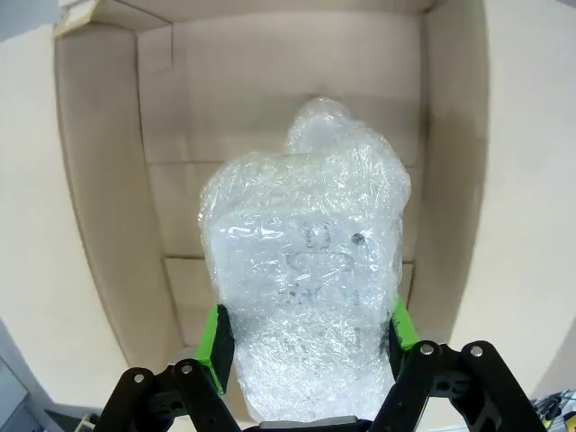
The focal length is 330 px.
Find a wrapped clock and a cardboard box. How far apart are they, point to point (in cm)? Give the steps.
Wrapped clock: pixel (306, 280), depth ≈ 12.1 cm
Cardboard box: pixel (100, 180), depth ≈ 21.3 cm
Offset in the image plane ≈ 15.5 cm
Depth offset = 21.3 - 12.1 = 9.2 cm
Total distance = √(offset in the image plane² + depth offset²) = √(15.5² + 9.2²) = 18.0 cm
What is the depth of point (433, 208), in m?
0.231
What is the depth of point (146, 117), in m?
0.260
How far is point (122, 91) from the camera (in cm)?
22.9
